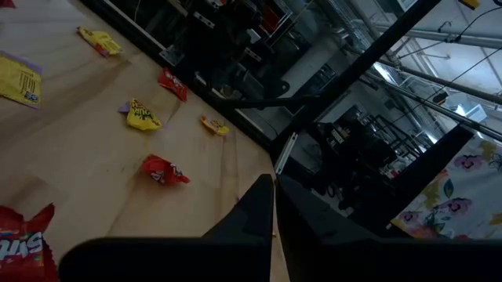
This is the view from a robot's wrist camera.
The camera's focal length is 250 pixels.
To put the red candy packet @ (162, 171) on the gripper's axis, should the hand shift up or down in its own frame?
Go down.
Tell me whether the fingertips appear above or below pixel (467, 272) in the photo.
In the photo, the fingertips are above pixel (467, 272).
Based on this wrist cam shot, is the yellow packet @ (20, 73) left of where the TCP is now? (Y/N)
Y.
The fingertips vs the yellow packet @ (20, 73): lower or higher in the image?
In the image, the fingertips appear lower than the yellow packet @ (20, 73).
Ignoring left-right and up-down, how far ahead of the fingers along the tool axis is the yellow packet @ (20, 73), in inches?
The yellow packet @ (20, 73) is 8.3 inches ahead.
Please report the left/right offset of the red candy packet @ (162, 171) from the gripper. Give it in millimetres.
Roughly 133 millimetres left.
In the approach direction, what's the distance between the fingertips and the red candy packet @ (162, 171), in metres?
0.214 metres from the fingertips.
